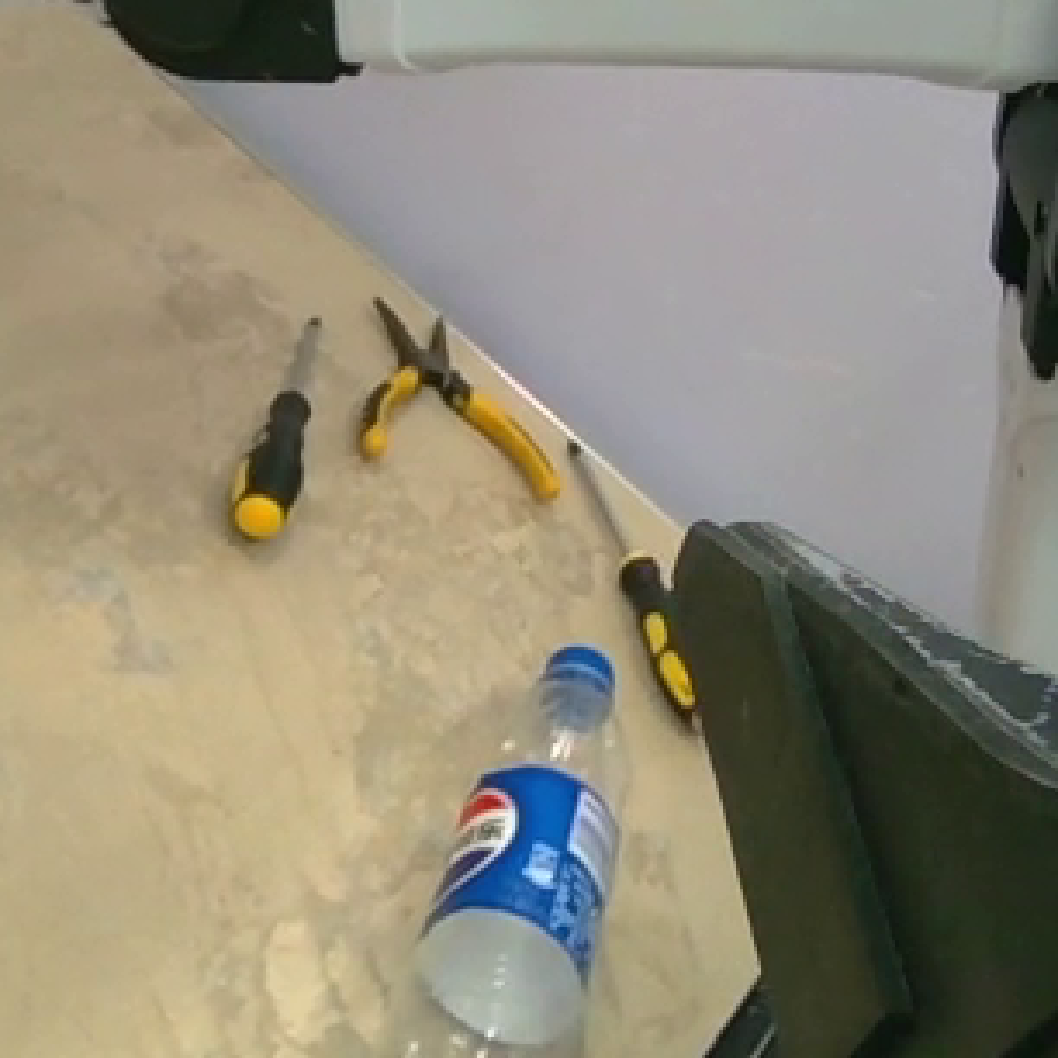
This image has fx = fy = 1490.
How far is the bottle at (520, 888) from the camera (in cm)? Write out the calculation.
Physical size: about 5.5 cm
Opposite edges: (443, 875), (603, 902)
Size in the image = sqrt((603 - 443)^2 + (902 - 875)^2) = 162 px
Depth = focal length * physical size / size in the image = 1490 * 5.5 / 162 = 50.6 cm
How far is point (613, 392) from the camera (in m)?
0.892
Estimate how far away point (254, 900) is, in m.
0.510
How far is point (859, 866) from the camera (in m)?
0.105
